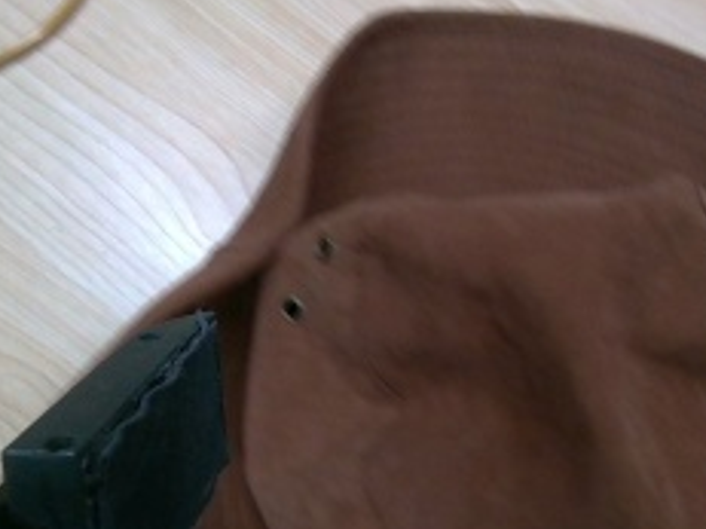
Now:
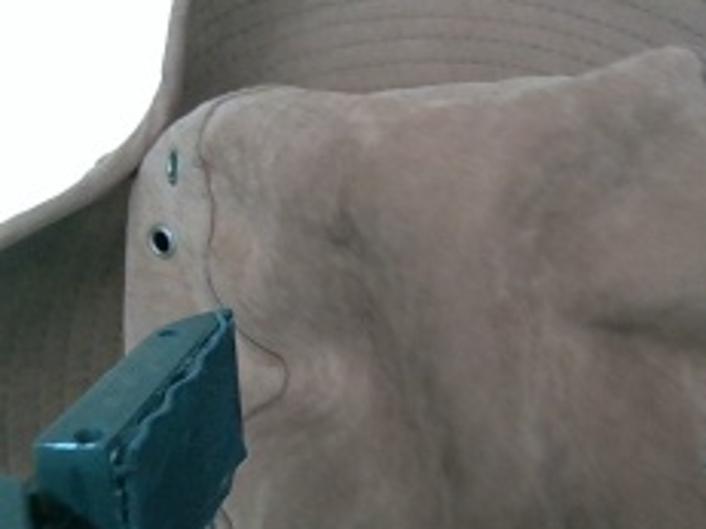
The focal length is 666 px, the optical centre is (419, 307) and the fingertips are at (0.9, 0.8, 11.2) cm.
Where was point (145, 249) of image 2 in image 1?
[275, 314]
